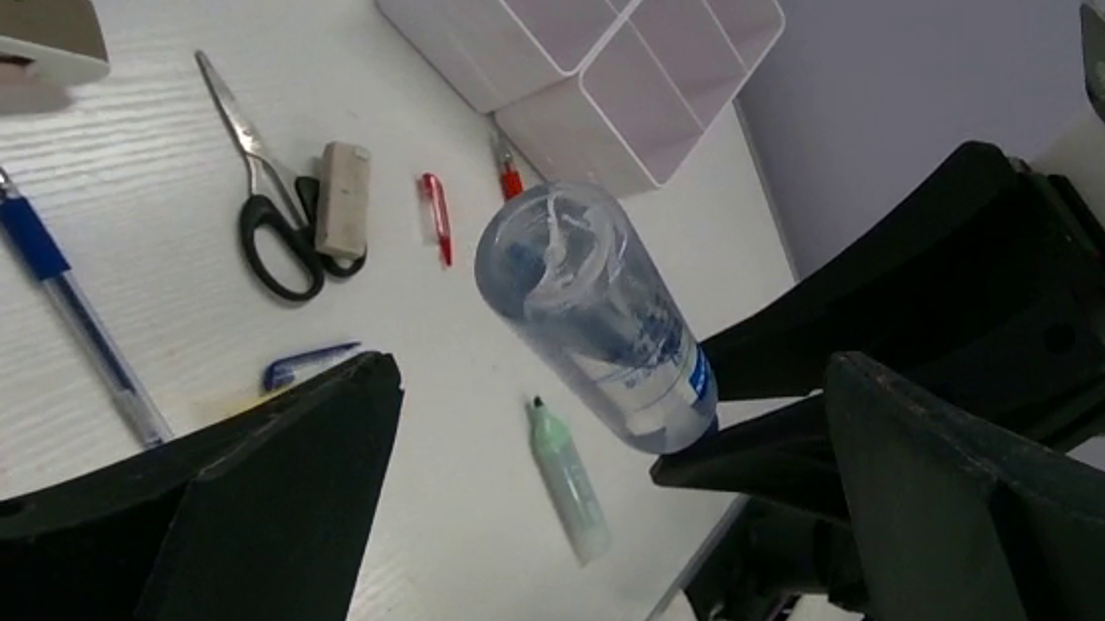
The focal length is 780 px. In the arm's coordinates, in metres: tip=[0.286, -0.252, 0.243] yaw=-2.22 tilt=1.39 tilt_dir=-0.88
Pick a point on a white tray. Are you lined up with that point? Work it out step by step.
White tray: at (439, 16)
Going straight down, the gripper lands at: (586, 370)
Gap right in the image: about 0.080 m, ignoring height (the point only appears left of the landing spot because of the viewpoint)
Gap up in the image: about 0.247 m
Image right, in the arm's axes = (cos(yaw), sin(yaw)) = (cos(-2.22), sin(-2.22)) = (-0.605, -0.797)
Image up, in the arm's axes = (-sin(yaw), cos(yaw)) = (0.797, -0.605)
Move = gap right * image right + gap up * image up = 0.080 * (-0.605, -0.797) + 0.247 * (0.797, -0.605) = (0.148, -0.213) m
New position = tip + move = (0.286, -0.252) + (0.148, -0.213) = (0.434, -0.465) m
Distance to move = sqrt(0.148^2 + (-0.213)^2) = 0.259 m
Lined up (within 0.02 m)? 0.259 >= 0.02, so no
